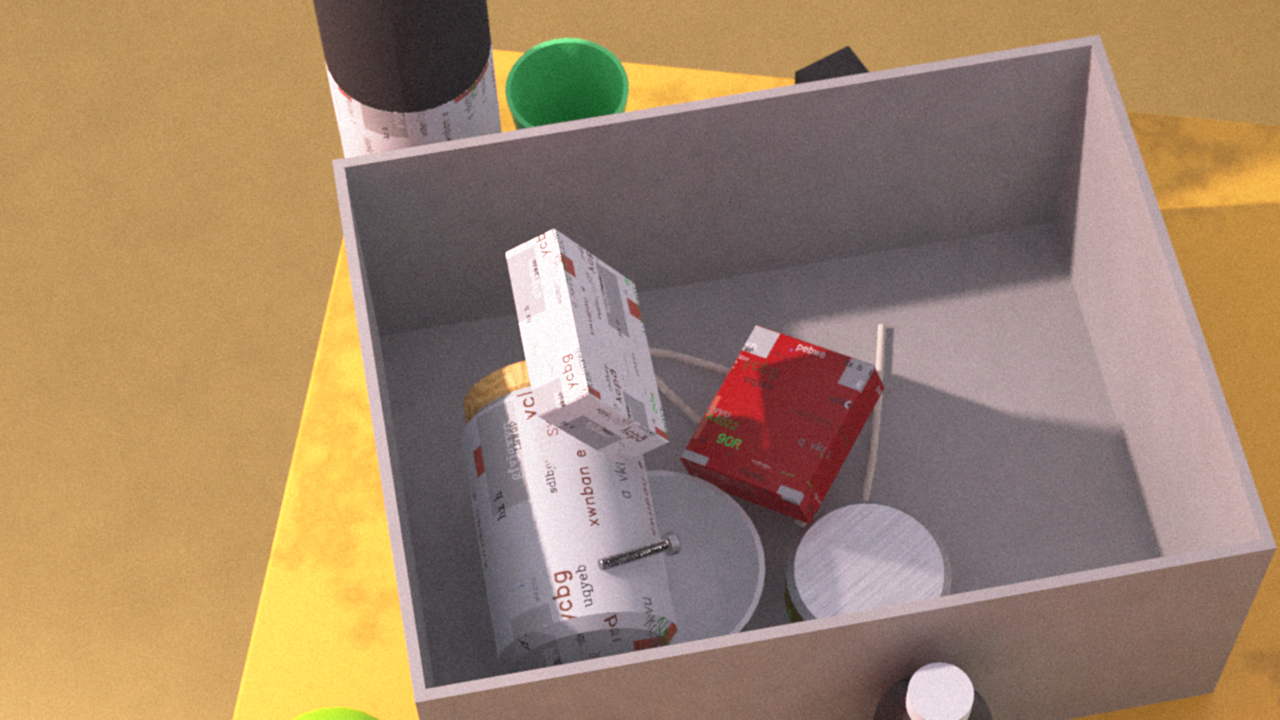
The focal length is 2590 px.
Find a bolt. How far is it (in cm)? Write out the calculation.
Position in the image: (643, 552)
Opposite edges: (598, 564), (679, 541)
Size in pixels = sqrt((679 - 598)^2 + (564 - 541)^2) = 84 px
Actual size: about 4.2 cm
Depth = focal length * actual size / size in pixels = 2590 * 4.2 / 84 = 129.5 cm
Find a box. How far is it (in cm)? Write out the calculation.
Position in the image: (783, 423)
Opposite edges: (741, 497), (823, 348)
Size in pixels = sqrt((823 - 741)^2 + (497 - 348)^2) = 170 px
Actual size: about 9.0 cm
Depth = focal length * actual size / size in pixels = 2590 * 9.0 / 170 = 137.1 cm
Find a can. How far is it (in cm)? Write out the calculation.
Position in the image: (863, 561)
Opposite edges: (786, 568), (940, 541)
Size in pixels = sqrt((940 - 786)^2 + (568 - 541)^2) = 156 px
Actual size: about 8.1 cm
Depth = focal length * actual size / size in pixels = 2590 * 8.1 / 156 = 134.5 cm
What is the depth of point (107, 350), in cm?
218.8
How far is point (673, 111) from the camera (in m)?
1.319
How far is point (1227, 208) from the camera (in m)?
1.485
